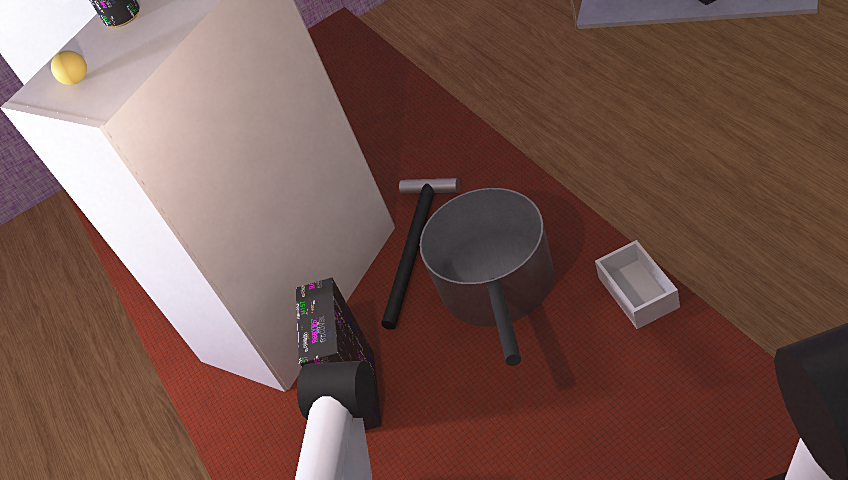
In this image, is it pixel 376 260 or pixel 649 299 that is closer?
pixel 649 299

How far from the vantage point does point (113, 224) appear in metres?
1.35

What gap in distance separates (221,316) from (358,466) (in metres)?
0.43

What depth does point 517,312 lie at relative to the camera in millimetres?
1504

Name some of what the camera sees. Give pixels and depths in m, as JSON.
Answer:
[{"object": "tray", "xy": [637, 284], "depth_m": 1.495}, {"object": "ball", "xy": [69, 67], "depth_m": 1.180}]

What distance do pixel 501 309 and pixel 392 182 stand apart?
1.677 feet

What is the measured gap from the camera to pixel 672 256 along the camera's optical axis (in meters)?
2.65

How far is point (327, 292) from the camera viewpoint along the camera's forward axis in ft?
4.56

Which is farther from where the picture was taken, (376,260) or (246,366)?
(376,260)

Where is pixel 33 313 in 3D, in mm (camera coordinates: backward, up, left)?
(-3234, -250, 1327)

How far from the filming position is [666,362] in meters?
1.39

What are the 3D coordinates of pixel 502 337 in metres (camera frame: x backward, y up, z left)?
(-1.334, -0.137, -0.110)

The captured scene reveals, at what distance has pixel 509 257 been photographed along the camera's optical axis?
1.60m

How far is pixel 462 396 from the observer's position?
4.761 ft

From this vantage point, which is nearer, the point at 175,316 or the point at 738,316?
the point at 175,316

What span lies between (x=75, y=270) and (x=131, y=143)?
7.630ft

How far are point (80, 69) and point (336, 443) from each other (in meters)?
0.57

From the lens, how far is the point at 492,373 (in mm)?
1464
